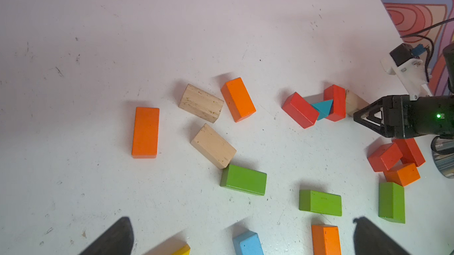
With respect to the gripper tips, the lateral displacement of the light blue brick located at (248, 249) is 0.4 inches right.
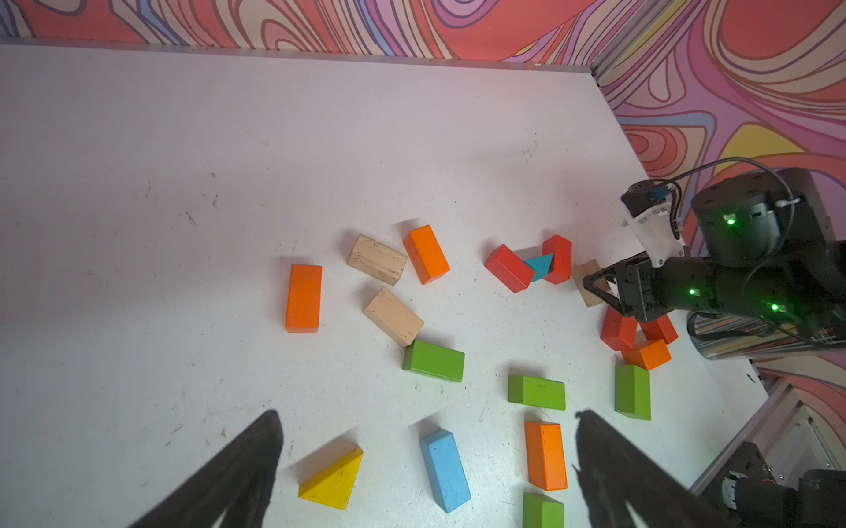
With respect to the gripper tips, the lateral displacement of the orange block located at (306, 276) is 4.6 inches left.
